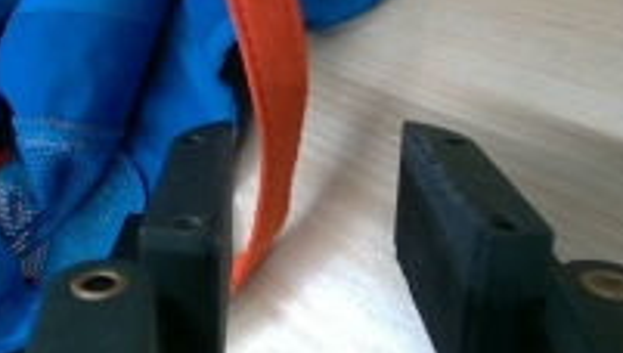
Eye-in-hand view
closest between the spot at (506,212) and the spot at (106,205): The spot at (506,212)
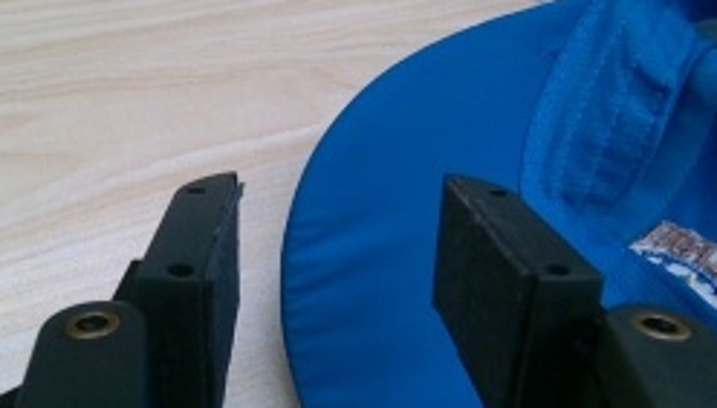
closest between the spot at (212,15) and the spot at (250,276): The spot at (250,276)
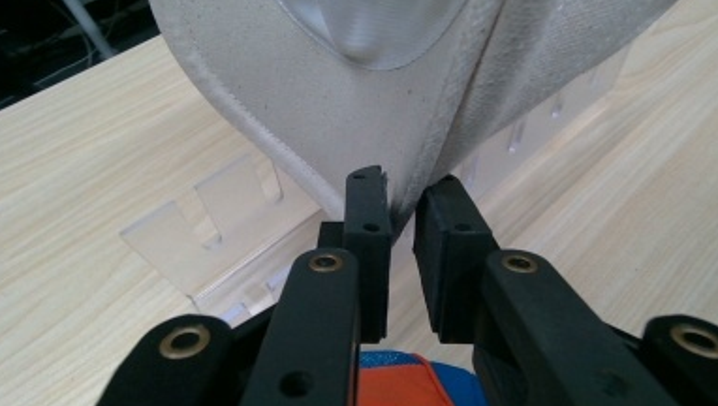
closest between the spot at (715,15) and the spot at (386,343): The spot at (386,343)
